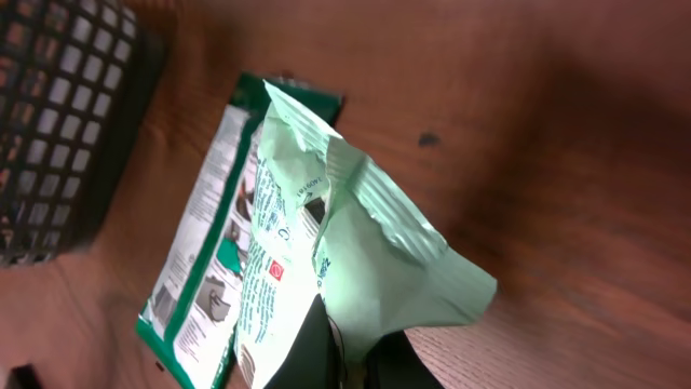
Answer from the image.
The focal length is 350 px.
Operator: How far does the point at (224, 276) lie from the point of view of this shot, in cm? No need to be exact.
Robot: 30 cm
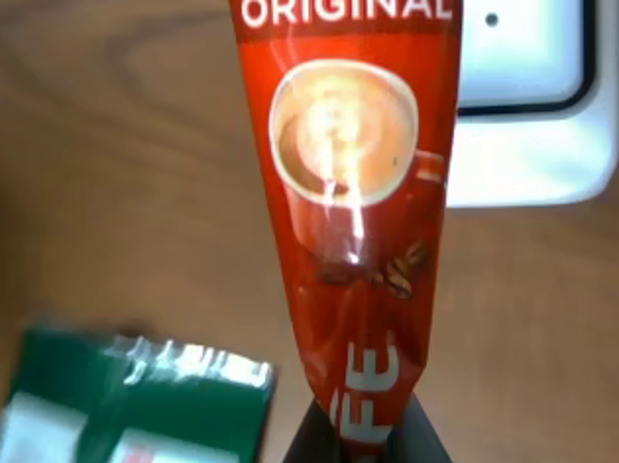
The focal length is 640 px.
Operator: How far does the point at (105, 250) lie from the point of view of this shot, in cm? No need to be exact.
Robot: 35 cm
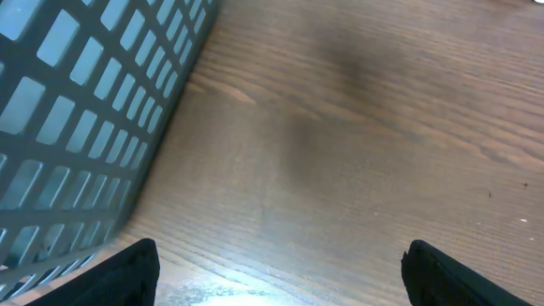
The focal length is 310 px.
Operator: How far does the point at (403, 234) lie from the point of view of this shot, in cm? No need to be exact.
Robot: 30 cm
